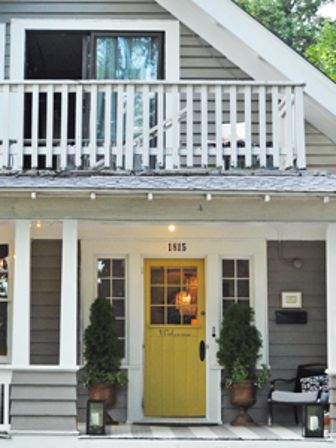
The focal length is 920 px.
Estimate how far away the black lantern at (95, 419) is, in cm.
912.5
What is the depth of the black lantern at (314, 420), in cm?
907.8
